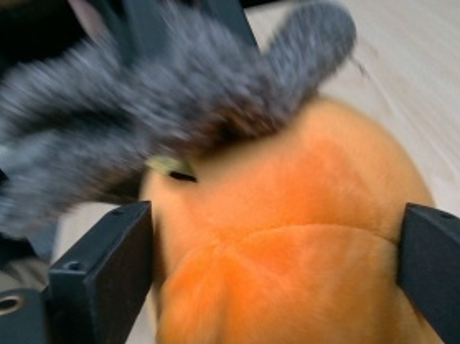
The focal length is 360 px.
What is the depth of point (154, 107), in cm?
9.3
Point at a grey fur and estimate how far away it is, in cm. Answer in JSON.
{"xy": [103, 116], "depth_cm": 11.4}
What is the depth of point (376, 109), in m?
0.28
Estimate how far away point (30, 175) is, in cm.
12.2
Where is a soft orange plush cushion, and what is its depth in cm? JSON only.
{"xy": [291, 318], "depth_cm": 9.2}
